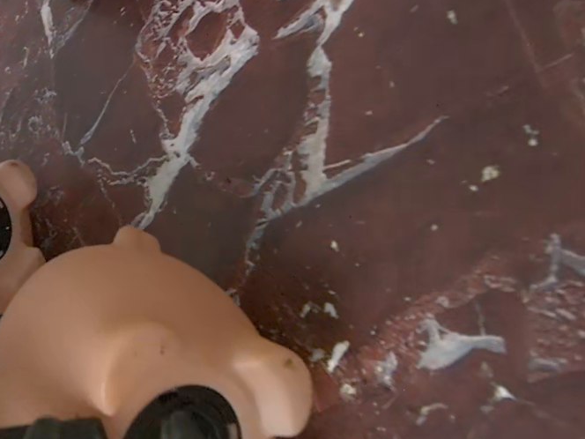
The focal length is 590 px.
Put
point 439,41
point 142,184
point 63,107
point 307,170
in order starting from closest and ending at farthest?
point 439,41 → point 307,170 → point 142,184 → point 63,107

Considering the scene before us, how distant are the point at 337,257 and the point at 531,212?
0.06m

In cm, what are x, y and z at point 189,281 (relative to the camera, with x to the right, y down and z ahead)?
(-3.5, 1.9, 20.7)

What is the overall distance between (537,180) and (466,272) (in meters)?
0.03

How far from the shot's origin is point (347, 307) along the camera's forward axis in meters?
0.24

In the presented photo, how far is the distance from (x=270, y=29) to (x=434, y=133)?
8.4cm

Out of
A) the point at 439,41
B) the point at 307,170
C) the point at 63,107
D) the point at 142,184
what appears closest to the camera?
the point at 439,41

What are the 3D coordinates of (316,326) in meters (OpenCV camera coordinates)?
(0.006, 0.035, 0.243)

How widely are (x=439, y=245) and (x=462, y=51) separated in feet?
0.20

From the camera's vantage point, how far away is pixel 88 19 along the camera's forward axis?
34.0cm

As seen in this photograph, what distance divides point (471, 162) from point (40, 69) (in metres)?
0.28

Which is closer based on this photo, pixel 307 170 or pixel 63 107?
pixel 307 170

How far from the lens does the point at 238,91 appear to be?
0.889 feet

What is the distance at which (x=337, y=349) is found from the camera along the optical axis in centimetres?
23.8

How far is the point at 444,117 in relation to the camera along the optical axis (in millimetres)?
222

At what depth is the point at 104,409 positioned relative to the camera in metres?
0.17

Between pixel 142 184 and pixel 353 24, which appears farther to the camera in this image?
pixel 142 184

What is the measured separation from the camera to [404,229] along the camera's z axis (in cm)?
22.7

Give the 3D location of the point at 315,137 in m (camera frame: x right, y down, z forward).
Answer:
(0.008, -0.031, 0.248)

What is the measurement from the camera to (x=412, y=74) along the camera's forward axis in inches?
9.00

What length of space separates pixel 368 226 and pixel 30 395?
0.420 ft

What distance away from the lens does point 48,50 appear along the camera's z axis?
1.194ft
